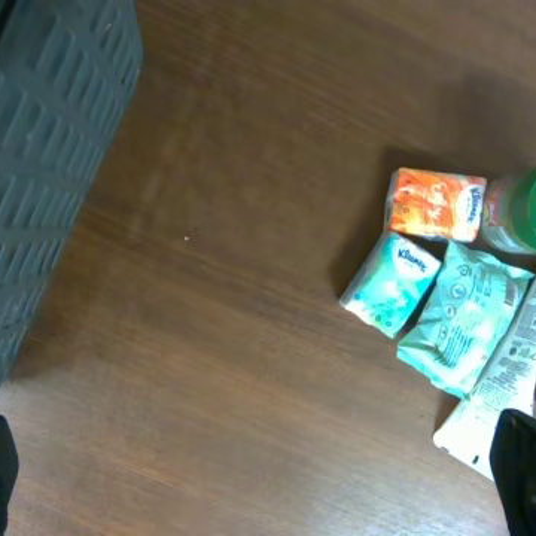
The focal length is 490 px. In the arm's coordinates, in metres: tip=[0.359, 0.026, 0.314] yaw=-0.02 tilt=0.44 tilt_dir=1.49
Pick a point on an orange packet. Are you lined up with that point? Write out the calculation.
Orange packet: at (432, 207)
Going straight down, the gripper lands at: (247, 302)
Error right in the picture ~ 0.149 m
Error up in the picture ~ 0.081 m
Picture right, in the arm's axes = (cos(yaw), sin(yaw)) = (cos(-0.02), sin(-0.02)) = (1.000, -0.020)
Picture up, in the arm's axes = (-sin(yaw), cos(yaw)) = (0.020, 1.000)
Move = error right * picture right + error up * picture up = 0.149 * (1.000, -0.020) + 0.081 * (0.020, 1.000) = (0.151, 0.078) m
Goal = tip + move = (0.359, 0.026) + (0.151, 0.078) = (0.510, 0.104) m
Distance to move = sqrt(0.151**2 + 0.078**2) = 0.170 m
Lined up (within 0.02 m)? 0.170 >= 0.02, so no
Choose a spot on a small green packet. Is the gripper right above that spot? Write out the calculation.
Small green packet: at (450, 344)
Going straight down, the gripper lands at: (247, 302)
Error right in the picture ~ 0.162 m
Error up in the picture ~ -0.029 m
Picture right, in the arm's axes = (cos(yaw), sin(yaw)) = (cos(-0.02), sin(-0.02)) = (1.000, -0.020)
Picture up, in the arm's axes = (-sin(yaw), cos(yaw)) = (0.020, 1.000)
Move = error right * picture right + error up * picture up = 0.162 * (1.000, -0.020) + (-0.029) * (0.020, 1.000) = (0.161, -0.032) m
Goal = tip + move = (0.359, 0.026) + (0.161, -0.032) = (0.520, -0.006) m
Distance to move = sqrt(0.161**2 + (-0.032)**2) = 0.164 m
Lined up (within 0.02 m)? 0.164 >= 0.02, so no
